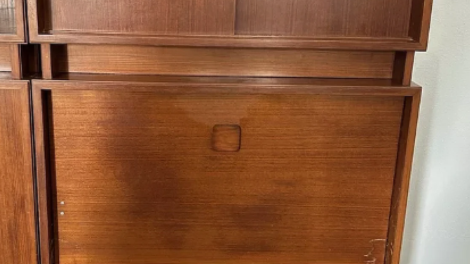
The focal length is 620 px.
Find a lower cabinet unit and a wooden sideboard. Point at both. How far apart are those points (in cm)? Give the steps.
Lower cabinet unit: at (220, 208), depth ≈ 145.6 cm
Wooden sideboard: at (226, 78), depth ≈ 144.0 cm
Offset across the image ≈ 30.6 cm
Depth offset = 145.6 − 144.0 = 1.6 cm
Straight-line distance = √(offset across the image² + depth offset²) = √(30.6² + 1.6²) = 30.6 cm
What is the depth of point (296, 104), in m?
1.402
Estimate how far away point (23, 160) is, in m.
1.403
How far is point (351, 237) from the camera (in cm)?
148.5
